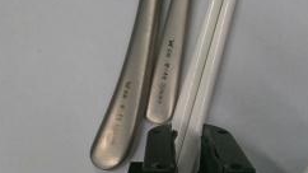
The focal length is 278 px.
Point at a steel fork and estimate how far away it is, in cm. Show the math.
Location: (170, 63)
Edge pixels: (160, 45), (183, 49)
Apparent span = √((183 − 160)² + (49 − 45)²) = 23 px
Real span ≈ 1.1 cm
Depth = focal length × real span ÷ apparent span = 278 × 1.1 ÷ 23 = 13.3 cm
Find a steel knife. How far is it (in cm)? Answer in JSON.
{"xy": [135, 80], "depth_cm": 12.5}
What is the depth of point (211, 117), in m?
0.121
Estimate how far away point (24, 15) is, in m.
0.145
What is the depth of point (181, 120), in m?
0.122
